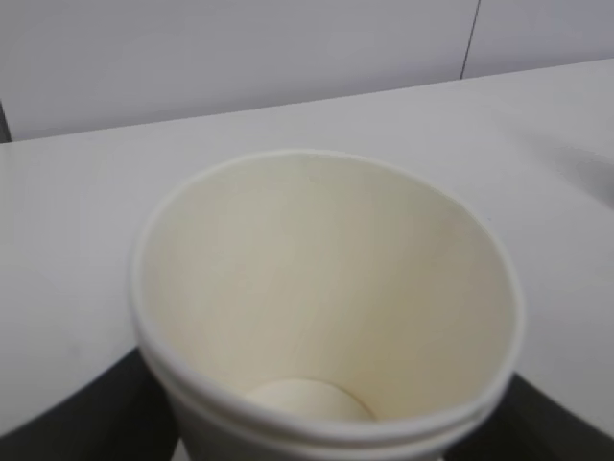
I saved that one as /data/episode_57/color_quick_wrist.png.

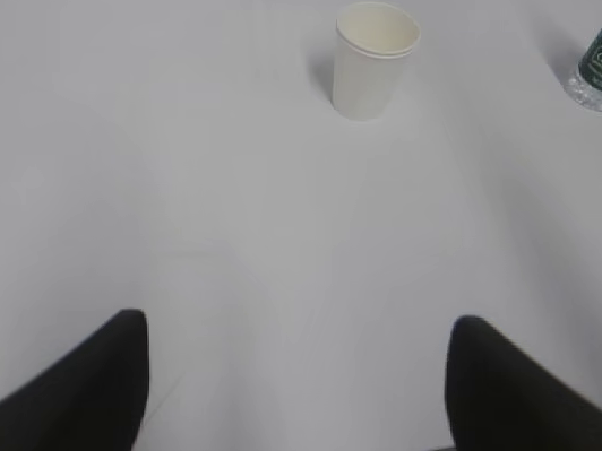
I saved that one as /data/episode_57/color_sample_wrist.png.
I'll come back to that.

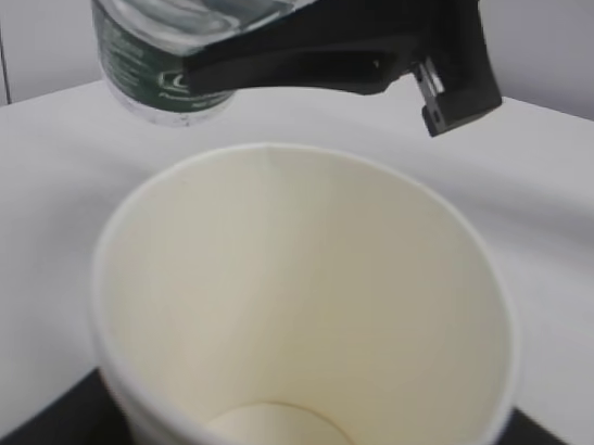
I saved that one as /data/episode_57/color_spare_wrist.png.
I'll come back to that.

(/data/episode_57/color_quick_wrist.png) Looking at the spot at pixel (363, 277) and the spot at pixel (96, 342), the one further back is the spot at pixel (96, 342).
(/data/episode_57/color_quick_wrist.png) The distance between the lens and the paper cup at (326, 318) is 13.1 centimeters.
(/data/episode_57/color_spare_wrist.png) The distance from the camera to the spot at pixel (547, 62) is 61.0 centimeters.
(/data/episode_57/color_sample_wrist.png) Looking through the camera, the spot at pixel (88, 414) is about 8.7 centimeters away.
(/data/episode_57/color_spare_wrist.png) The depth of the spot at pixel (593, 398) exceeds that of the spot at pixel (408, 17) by 7.1 centimeters.
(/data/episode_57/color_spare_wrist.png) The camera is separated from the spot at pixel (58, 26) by 42.9 centimeters.
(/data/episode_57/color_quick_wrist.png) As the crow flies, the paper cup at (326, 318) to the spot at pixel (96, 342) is 9.3 centimeters.
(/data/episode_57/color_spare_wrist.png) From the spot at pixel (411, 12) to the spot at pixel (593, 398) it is 17.8 centimeters.
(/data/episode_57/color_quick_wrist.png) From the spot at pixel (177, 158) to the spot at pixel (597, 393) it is 23.7 centimeters.
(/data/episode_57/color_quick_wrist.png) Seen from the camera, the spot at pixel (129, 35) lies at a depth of 30.2 centimeters.
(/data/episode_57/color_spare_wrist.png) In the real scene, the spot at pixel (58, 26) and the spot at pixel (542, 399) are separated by 42.6 centimeters, point to point.
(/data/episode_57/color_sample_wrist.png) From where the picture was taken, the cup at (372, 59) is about 44.2 centimeters away.
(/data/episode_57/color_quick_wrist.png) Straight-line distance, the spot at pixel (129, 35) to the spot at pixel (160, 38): 2.0 centimeters.
